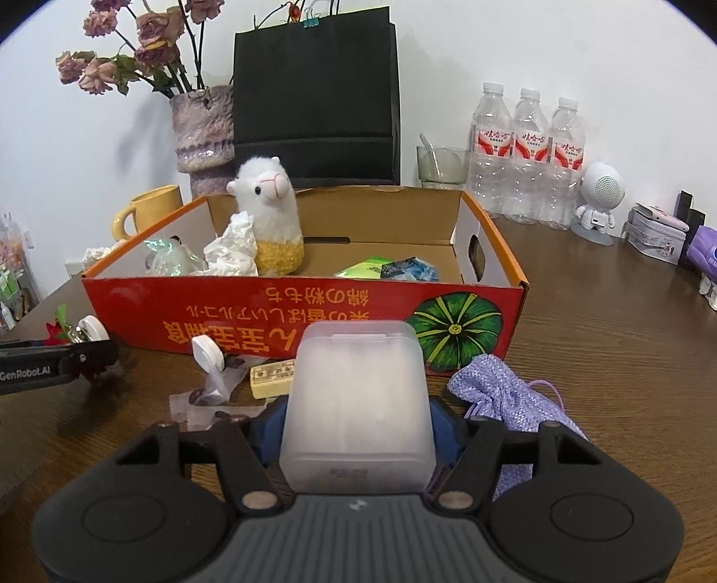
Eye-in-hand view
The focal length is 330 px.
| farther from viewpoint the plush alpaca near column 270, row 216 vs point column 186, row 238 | Point column 186, row 238. |
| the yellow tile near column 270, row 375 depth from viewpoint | 200 millimeters. |
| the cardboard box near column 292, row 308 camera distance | 191 millimeters. |
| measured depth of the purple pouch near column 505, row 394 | 162 millimeters. |
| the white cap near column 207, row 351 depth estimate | 203 millimeters. |
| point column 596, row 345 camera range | 232 millimeters. |
